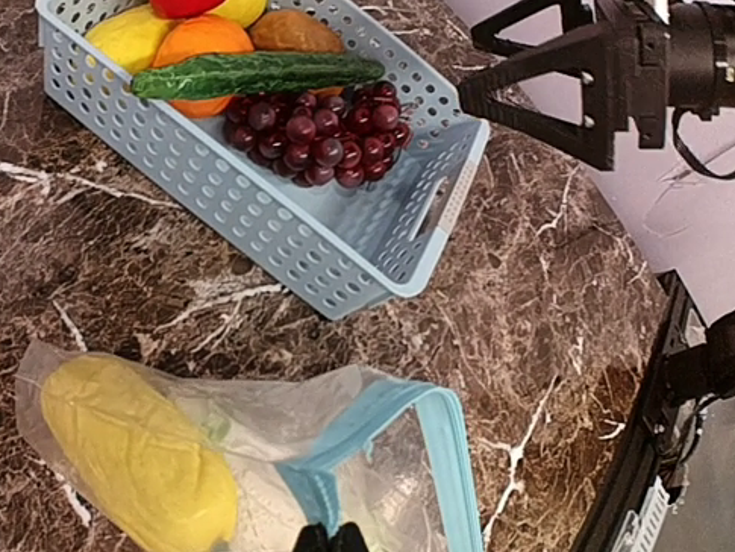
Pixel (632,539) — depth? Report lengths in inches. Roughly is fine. 18
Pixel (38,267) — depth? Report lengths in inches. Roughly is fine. 10
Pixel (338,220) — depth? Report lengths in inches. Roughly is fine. 15
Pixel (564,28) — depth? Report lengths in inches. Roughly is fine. 11
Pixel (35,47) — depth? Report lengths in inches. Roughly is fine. 12
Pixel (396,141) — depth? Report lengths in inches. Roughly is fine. 15
